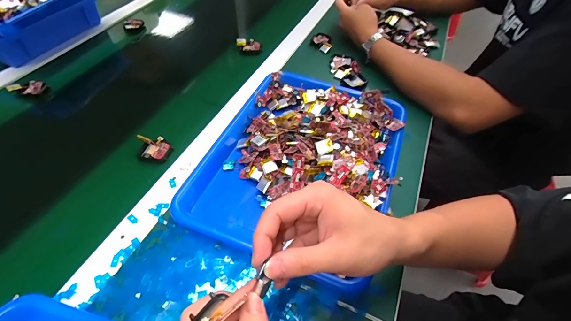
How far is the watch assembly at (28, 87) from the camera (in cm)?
54.1
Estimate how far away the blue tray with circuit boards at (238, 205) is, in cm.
43.1
